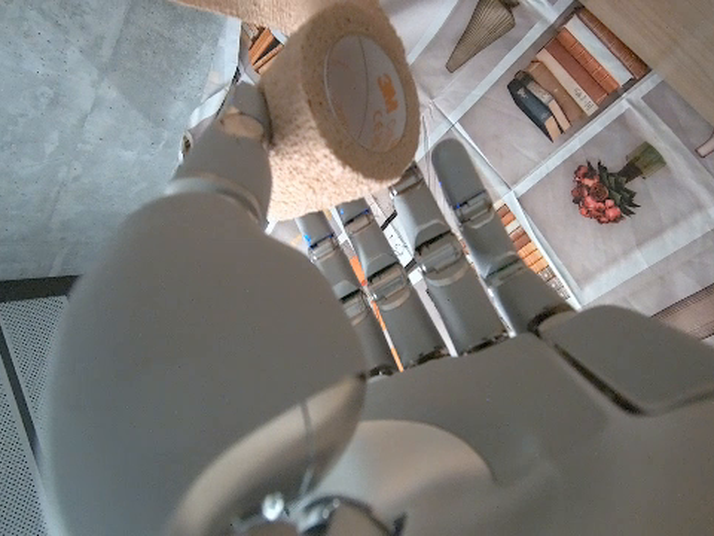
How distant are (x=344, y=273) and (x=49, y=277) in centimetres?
161.8

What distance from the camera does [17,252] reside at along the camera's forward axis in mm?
1139

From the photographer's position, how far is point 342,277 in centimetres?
13.9

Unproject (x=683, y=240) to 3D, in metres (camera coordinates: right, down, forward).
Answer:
(0.446, -0.034, 0.433)

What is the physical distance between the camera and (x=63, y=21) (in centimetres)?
76.6

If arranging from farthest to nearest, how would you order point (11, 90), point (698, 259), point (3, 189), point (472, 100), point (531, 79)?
point (3, 189) → point (11, 90) → point (472, 100) → point (531, 79) → point (698, 259)

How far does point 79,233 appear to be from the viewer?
1.21 m

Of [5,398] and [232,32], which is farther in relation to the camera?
[5,398]

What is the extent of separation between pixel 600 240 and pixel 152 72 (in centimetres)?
112.5

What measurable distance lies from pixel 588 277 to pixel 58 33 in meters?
1.16

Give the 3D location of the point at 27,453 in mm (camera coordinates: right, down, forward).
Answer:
(-968, 503, 1011)

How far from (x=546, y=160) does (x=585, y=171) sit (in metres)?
0.06

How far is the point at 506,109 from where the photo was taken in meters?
0.56

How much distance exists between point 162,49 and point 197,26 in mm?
107

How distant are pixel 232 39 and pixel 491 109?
692mm

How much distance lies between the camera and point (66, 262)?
1.28 meters

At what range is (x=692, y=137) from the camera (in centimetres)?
42.8

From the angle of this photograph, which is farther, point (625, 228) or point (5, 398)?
point (5, 398)

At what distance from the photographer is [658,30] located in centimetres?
38.3

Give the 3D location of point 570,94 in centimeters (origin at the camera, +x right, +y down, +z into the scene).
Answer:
(33.1, -24.6, 50.4)

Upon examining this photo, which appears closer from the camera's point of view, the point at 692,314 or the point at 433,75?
the point at 692,314

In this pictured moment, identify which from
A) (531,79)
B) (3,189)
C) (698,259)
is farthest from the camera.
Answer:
(3,189)

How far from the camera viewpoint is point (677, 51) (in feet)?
1.25
